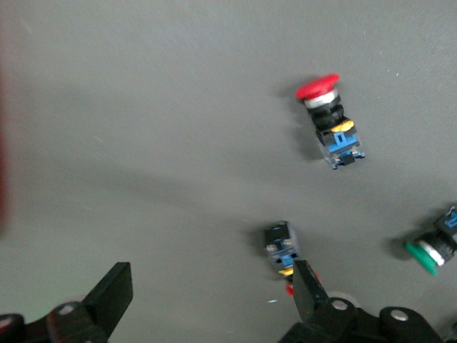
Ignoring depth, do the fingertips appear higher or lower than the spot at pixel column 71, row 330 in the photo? higher
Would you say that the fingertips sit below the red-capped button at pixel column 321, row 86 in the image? yes
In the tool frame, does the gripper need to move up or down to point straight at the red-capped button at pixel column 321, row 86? up
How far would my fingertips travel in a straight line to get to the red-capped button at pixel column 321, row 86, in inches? 6.7
